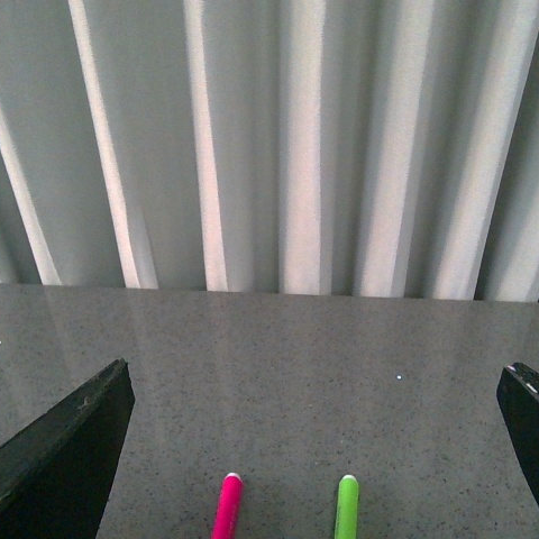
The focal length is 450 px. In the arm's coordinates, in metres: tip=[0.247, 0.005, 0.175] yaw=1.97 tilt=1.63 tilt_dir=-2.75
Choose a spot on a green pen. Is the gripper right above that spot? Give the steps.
Green pen: pixel (346, 509)
Spot straight below the gripper: below the picture
Offset right in the picture ≈ 0.043 m
Offset up in the picture ≈ 0.149 m
Picture right, in the arm's axes = (cos(yaw), sin(yaw)) = (cos(1.97), sin(1.97)) = (-0.389, 0.921)
Picture up, in the arm's axes = (-sin(yaw), cos(yaw)) = (-0.921, -0.389)
Move = offset right · picture right + offset up · picture up = 0.043 · (-0.389, 0.921) + 0.149 · (-0.921, -0.389) = (-0.154, -0.018) m
New position = tip + move = (0.247, 0.005) + (-0.154, -0.018) = (0.093, -0.013) m
Distance to move = √((-0.154)² + (-0.018)²) = 0.155 m
Lined up (within 0.02 m)? 0.155 ≥ 0.02, so no
